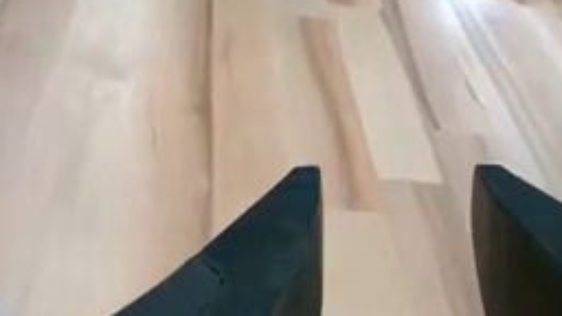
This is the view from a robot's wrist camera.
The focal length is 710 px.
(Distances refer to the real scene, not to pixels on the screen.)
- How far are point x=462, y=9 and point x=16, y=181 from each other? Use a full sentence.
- The Euclidean distance from point x=462, y=9 to point x=16, y=181 measures 15.4 in.
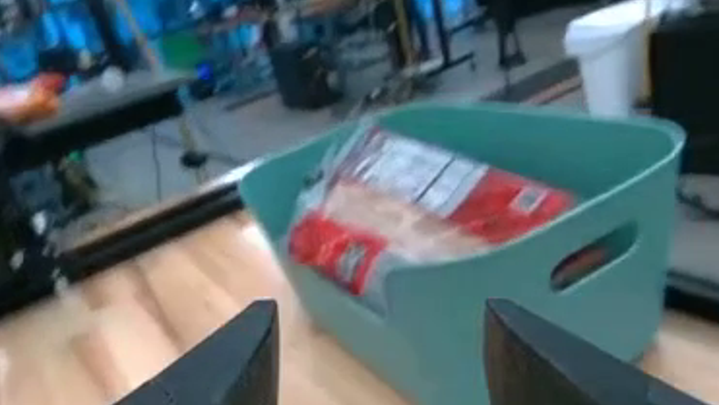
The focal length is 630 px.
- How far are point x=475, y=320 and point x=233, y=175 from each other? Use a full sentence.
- The Euclidean distance from point x=475, y=320 to point x=233, y=175 measures 25.2 in.
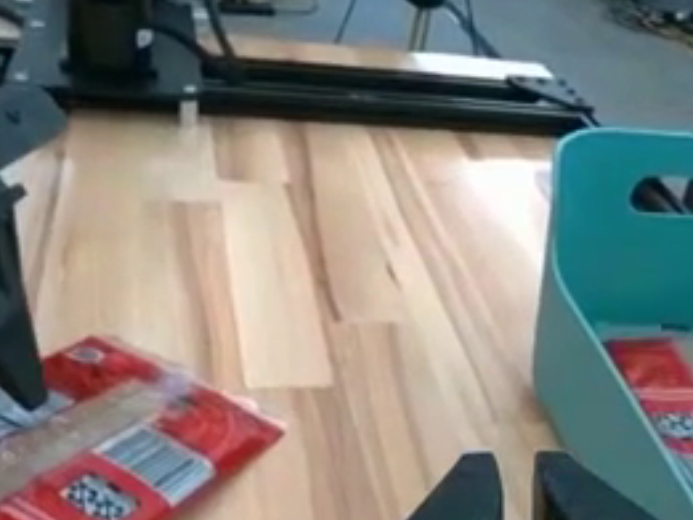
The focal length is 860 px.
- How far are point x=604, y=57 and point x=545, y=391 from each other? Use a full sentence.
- The Euclidean distance from point x=604, y=57 to point x=545, y=391 measures 135.9 in.
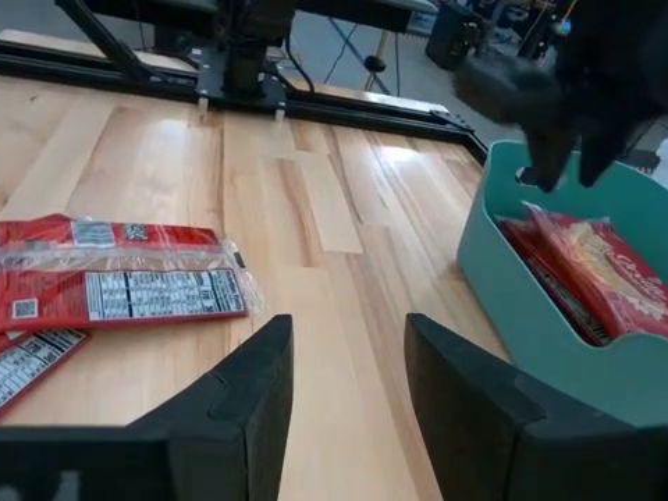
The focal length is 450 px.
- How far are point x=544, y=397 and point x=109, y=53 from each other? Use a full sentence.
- The Euclidean distance from point x=544, y=397 to point x=109, y=53 measures 25.3 in.
